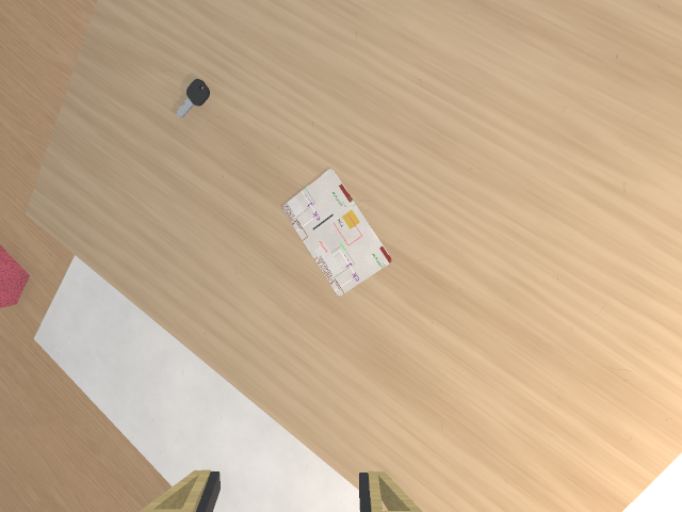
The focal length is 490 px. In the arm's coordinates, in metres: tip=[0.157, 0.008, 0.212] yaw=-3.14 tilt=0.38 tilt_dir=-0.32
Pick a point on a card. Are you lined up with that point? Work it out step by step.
Card: pixel (336, 233)
Where the gripper would land: (462, 267)
Gap right in the picture ≈ -0.097 m
Gap up in the picture ≈ 0.021 m
Picture right, in the arm's axes = (cos(yaw), sin(yaw)) = (cos(-3.14), sin(-3.14)) = (-1.000, -0.002)
Picture up, in the arm's axes = (-sin(yaw), cos(yaw)) = (0.002, -1.000)
Move = gap right · picture right + gap up · picture up = -0.097 · (-1.000, -0.002) + 0.021 · (0.002, -1.000) = (0.097, -0.021) m
Goal = tip + move = (0.157, 0.008) + (0.097, -0.021) = (0.254, -0.013) m
Distance to move = √(0.097² + (-0.021)²) = 0.099 m
Lined up (within 0.02 m)? 0.099 ≥ 0.02, so no
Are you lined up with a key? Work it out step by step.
Key: pixel (194, 96)
Where the gripper would land: (462, 267)
Gap right in the picture ≈ -0.224 m
Gap up in the picture ≈ 0.129 m
Picture right, in the arm's axes = (cos(yaw), sin(yaw)) = (cos(-3.14), sin(-3.14)) = (-1.000, -0.002)
Picture up, in the arm's axes = (-sin(yaw), cos(yaw)) = (0.002, -1.000)
Move = gap right · picture right + gap up · picture up = -0.224 · (-1.000, -0.002) + 0.129 · (0.002, -1.000) = (0.224, -0.129) m
Goal = tip + move = (0.157, 0.008) + (0.224, -0.129) = (0.381, -0.121) m
Distance to move = √(0.224² + (-0.129)²) = 0.258 m
Lined up (within 0.02 m)? 0.258 ≥ 0.02, so no
